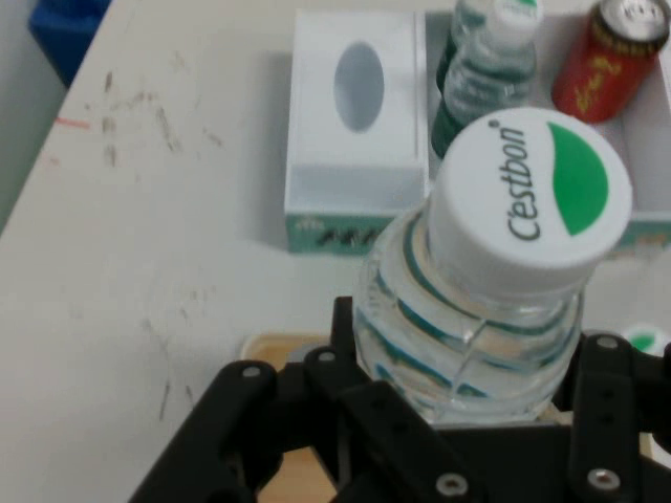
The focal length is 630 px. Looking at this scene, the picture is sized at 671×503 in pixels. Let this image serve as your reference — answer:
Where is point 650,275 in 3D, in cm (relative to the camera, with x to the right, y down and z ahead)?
(25.7, 2.0, 52.3)

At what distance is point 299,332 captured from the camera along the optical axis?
48.2 cm

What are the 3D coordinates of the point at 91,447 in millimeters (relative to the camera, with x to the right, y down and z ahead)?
(-178, 144, 467)

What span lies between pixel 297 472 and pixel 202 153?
0.28 metres

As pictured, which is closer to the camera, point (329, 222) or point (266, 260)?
point (329, 222)

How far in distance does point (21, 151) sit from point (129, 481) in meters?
0.43

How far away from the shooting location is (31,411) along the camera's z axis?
0.48 meters

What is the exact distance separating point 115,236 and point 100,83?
0.525 feet

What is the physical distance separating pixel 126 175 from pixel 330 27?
0.710 ft

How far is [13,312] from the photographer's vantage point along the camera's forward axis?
0.51 m

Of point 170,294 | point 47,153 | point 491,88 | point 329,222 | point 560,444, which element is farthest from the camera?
point 47,153

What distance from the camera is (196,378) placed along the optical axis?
48.7cm

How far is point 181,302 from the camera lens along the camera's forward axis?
1.676ft

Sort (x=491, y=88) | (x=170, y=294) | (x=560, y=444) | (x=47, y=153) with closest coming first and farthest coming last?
(x=560, y=444) < (x=491, y=88) < (x=170, y=294) < (x=47, y=153)

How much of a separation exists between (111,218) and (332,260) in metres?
0.19

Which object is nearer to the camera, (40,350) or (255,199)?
(40,350)

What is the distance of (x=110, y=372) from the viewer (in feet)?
1.60

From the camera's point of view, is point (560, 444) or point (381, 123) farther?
point (381, 123)

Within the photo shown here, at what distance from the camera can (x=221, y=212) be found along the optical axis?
21.35 inches

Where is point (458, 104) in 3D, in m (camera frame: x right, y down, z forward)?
(0.086, -0.103, 0.446)

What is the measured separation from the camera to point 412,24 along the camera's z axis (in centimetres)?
52.3

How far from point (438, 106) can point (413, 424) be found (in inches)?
15.63

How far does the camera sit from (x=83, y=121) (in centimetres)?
57.9
